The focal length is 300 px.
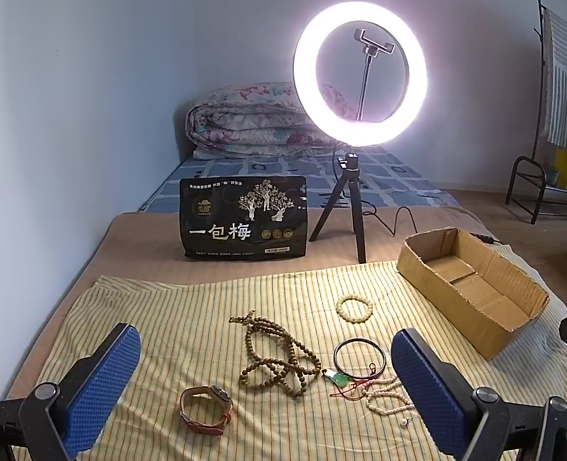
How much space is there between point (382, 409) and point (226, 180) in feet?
1.458

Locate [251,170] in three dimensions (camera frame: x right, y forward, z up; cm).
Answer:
(-12.0, 113.0, 22.8)

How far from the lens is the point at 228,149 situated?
49.79 inches

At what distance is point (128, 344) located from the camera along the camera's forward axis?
0.093 meters

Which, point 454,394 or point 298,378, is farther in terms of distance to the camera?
point 298,378

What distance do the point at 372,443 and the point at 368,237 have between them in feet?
1.511

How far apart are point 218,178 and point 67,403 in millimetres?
509

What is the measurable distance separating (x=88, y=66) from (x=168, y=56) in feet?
2.048

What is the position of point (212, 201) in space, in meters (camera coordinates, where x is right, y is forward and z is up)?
(-0.128, 0.541, 0.053)

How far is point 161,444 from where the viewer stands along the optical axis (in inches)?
9.52

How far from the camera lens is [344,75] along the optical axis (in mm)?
1603

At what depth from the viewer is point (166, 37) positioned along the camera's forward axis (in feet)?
3.169

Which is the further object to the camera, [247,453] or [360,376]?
[360,376]

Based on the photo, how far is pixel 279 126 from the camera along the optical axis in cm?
125.7

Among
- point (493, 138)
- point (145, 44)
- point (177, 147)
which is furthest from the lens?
point (493, 138)

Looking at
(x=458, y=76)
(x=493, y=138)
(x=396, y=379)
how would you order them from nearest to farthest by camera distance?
(x=396, y=379)
(x=458, y=76)
(x=493, y=138)

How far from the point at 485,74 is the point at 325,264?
202.2 cm

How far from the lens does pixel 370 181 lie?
1.038 m

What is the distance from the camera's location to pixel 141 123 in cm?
83.9

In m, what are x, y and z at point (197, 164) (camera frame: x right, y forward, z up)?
(-0.364, 1.238, 0.285)

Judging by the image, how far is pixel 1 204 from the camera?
294 millimetres

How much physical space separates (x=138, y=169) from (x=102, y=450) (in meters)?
0.784

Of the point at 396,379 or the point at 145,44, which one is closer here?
the point at 396,379
